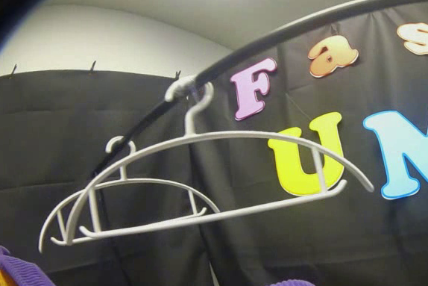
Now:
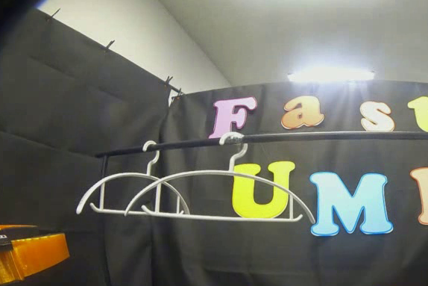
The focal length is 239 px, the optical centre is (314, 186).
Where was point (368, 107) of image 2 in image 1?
[407, 30]
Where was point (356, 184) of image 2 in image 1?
[426, 118]
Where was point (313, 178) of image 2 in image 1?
[368, 123]
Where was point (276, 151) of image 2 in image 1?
[315, 106]
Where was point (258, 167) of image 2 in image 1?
[298, 130]
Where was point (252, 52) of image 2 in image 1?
[260, 23]
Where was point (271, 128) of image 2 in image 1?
[300, 82]
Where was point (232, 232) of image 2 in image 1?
[285, 218]
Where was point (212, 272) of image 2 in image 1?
[274, 269]
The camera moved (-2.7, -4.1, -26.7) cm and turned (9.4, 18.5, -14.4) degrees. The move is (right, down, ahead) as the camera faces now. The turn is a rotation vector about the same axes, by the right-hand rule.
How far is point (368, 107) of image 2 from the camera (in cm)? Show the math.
Same point in image 1: (407, 30)
Lens distortion: too large to triangulate
Depth ≈ 124.8 cm
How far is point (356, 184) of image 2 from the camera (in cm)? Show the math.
Same point in image 1: (426, 118)
Lens distortion: too large to triangulate
Depth ≈ 106.2 cm
